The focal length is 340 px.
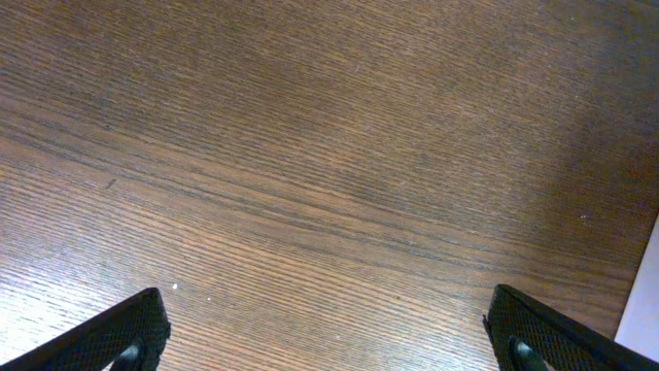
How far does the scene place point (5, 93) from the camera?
160 mm

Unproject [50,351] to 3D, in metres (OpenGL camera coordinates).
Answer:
(-0.051, -0.030, -0.061)

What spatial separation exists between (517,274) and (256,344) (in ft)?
0.451

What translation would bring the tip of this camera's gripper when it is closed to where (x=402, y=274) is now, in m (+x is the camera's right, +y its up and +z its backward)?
(0.037, -0.011, -0.074)

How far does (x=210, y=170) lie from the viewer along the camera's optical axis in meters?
0.164

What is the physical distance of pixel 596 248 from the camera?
0.173 m

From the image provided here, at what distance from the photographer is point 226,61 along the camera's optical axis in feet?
0.539

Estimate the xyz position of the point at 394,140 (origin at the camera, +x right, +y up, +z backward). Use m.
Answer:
(0.032, 0.023, -0.168)

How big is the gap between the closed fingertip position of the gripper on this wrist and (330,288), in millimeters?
74

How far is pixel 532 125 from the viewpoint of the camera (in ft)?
0.561

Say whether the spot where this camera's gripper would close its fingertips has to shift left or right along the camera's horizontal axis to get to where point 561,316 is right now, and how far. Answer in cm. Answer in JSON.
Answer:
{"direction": "right", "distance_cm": 5.2}

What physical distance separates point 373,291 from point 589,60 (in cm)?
16.4

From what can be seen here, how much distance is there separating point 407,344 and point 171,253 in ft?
0.417

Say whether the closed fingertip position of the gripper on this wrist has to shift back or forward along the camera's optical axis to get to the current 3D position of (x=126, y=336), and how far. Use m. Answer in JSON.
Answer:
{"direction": "back", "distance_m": 0.018}

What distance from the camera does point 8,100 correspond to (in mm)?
160

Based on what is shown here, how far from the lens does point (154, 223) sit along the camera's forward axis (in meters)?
0.164

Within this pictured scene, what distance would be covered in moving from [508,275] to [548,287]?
0.022m

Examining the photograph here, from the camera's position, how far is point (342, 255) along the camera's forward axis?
0.550 feet

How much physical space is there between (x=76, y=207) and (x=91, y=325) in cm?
11.9

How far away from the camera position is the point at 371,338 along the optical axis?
6.64 inches

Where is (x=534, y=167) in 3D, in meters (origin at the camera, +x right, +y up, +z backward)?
(0.105, 0.010, -0.171)

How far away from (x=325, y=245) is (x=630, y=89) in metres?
0.178
